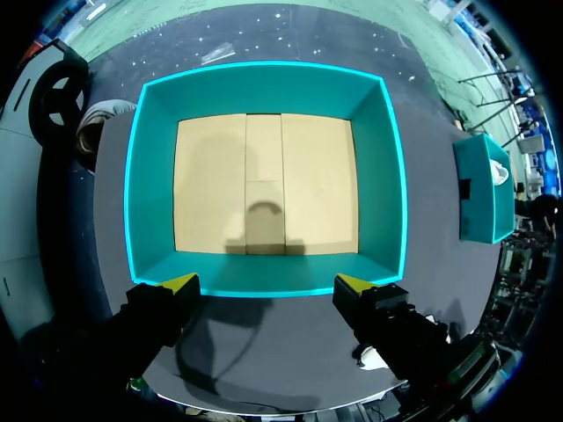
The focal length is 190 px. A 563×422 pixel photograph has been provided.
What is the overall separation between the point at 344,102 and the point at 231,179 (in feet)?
0.809

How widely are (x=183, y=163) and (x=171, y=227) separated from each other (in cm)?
12.3

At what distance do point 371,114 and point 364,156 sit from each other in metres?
0.079

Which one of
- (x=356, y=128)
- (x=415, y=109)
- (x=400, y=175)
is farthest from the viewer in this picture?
(x=415, y=109)

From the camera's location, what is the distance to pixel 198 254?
1.018 feet

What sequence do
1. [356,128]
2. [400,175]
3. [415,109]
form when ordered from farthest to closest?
[415,109]
[356,128]
[400,175]

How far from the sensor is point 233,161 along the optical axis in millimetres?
322

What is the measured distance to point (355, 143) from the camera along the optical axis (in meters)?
0.323

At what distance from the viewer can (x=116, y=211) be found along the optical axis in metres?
0.317

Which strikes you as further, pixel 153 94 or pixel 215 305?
pixel 215 305

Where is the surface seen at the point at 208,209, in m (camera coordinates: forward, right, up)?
(0.322, -0.120, 0.001)

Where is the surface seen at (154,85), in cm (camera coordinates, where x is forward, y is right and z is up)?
(19.1, -18.5, 19.1)

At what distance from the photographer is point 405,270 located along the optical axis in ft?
1.126

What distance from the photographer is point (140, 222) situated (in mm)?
215

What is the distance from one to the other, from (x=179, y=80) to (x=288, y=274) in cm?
32.4

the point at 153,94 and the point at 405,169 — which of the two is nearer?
the point at 153,94

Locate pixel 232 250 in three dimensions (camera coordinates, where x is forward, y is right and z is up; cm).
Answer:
(32.3, -7.6, -7.1)

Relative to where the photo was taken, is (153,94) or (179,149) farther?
(179,149)

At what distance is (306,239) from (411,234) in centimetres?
25.7

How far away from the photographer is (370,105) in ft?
0.793

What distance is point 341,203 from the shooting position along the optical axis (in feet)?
1.088

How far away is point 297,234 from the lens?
0.328 m

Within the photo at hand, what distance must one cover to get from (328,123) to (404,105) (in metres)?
0.251
